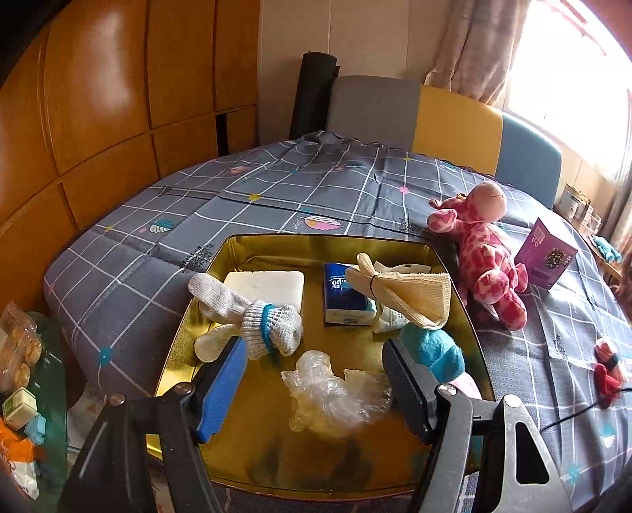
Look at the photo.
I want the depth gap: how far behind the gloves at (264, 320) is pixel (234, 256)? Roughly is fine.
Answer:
approx. 4in
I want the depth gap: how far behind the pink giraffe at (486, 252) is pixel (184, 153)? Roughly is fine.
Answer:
approx. 22in
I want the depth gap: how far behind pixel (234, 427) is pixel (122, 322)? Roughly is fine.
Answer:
approx. 3in
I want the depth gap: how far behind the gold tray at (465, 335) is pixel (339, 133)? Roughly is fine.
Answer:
approx. 28in
